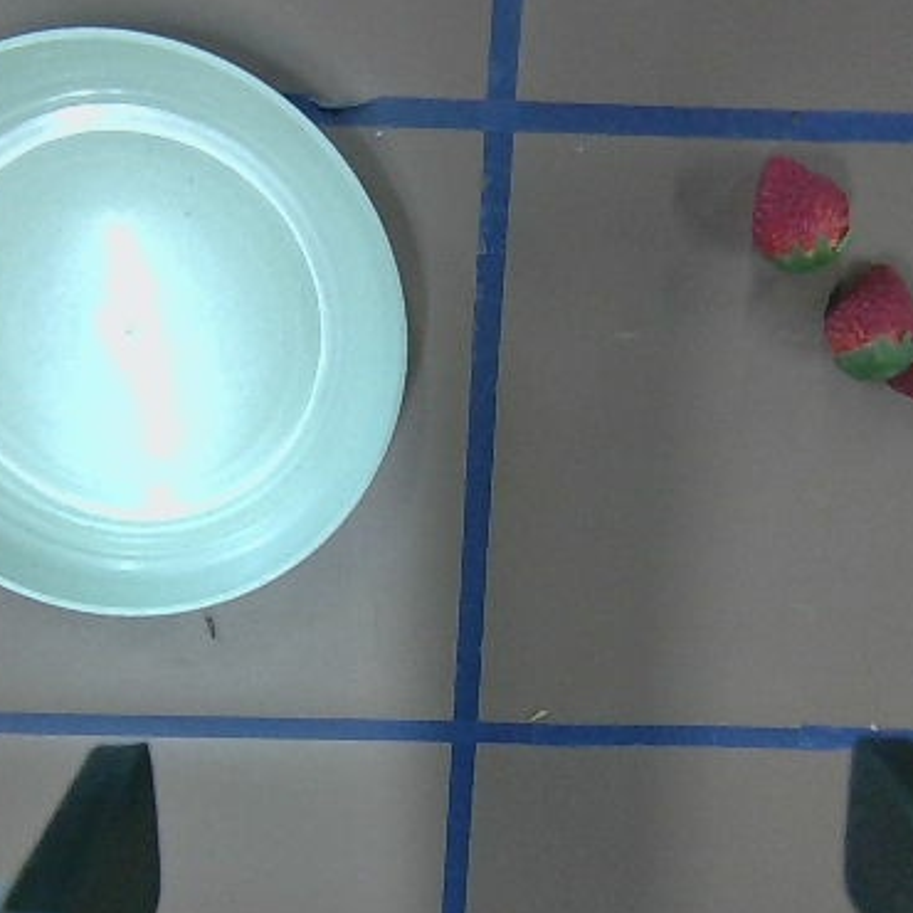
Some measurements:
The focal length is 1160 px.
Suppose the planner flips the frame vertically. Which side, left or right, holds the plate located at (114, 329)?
Left.

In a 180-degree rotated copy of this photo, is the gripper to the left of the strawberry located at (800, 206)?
No.

